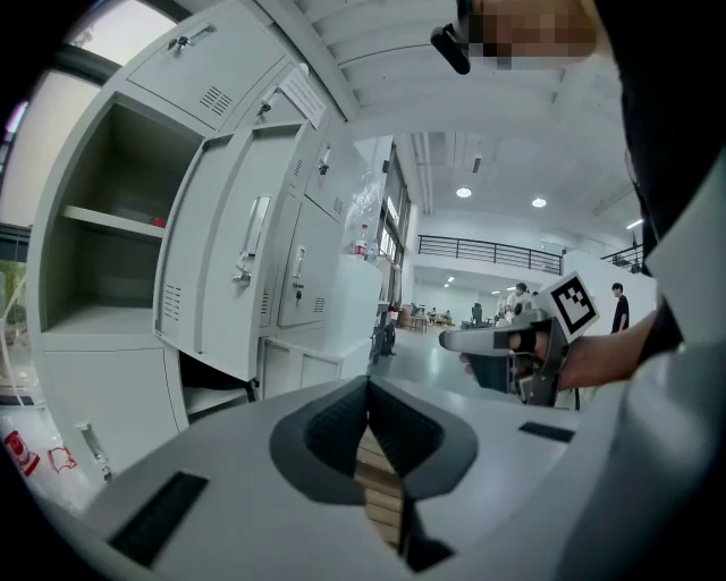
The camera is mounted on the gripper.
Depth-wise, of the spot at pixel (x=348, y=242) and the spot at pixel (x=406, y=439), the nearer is the spot at pixel (x=406, y=439).
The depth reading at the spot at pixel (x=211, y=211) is 208 mm.
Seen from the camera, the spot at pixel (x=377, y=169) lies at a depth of 2160 mm.
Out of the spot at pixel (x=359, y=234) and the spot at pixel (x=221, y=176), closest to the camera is the spot at pixel (x=221, y=176).
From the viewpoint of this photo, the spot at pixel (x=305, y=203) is 547 mm away.
